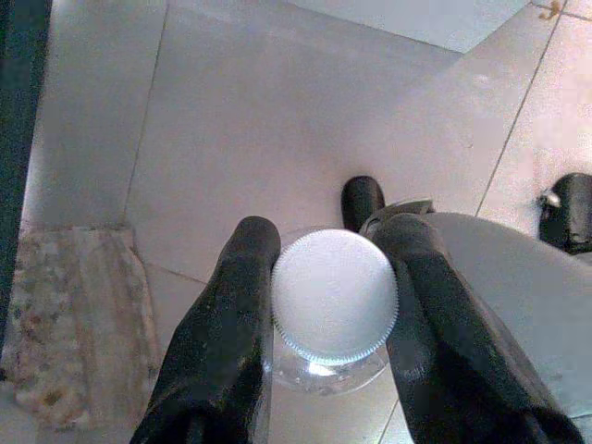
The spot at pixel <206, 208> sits 64 cm from the camera.
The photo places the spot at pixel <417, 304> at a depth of 7 cm.
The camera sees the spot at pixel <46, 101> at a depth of 64 cm.
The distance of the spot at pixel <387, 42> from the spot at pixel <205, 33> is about 29 cm.
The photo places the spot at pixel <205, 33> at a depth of 60 cm.
